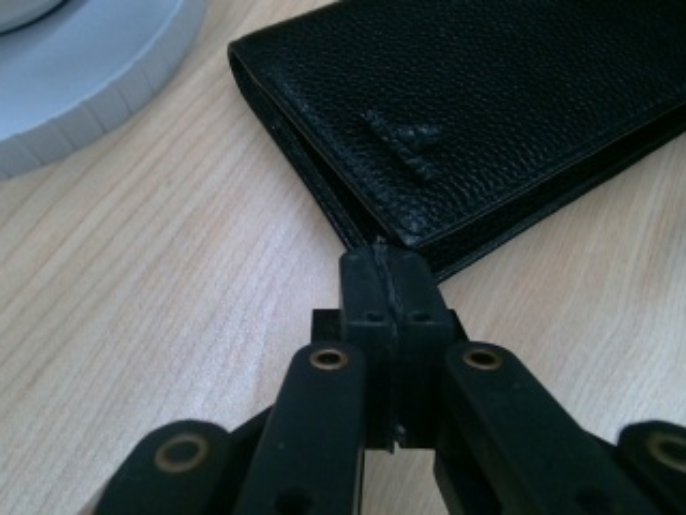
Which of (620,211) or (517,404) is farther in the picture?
(620,211)

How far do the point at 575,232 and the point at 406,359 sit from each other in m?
0.095

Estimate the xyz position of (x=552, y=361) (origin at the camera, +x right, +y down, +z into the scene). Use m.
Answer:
(0.058, 0.029, 0.131)

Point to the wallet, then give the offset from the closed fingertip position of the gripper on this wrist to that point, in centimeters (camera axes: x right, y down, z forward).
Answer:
[522,110], offset (4.3, -4.8, 1.5)

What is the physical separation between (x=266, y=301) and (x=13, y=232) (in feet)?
0.247

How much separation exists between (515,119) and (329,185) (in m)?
0.057

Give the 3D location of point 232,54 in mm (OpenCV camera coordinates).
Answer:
(-31, -57, 130)

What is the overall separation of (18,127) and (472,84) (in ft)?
0.421

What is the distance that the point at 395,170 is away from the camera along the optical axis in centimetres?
11.0

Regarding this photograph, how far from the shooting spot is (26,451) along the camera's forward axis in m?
0.111

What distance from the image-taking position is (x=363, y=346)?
78 mm

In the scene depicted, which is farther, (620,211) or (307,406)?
(620,211)

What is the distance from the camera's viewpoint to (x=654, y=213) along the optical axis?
151 millimetres

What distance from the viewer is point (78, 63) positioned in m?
0.136

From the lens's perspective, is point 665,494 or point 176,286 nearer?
point 665,494

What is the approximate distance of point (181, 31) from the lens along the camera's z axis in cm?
15.0

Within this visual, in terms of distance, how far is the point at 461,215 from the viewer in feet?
0.317

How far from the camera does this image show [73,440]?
112 mm
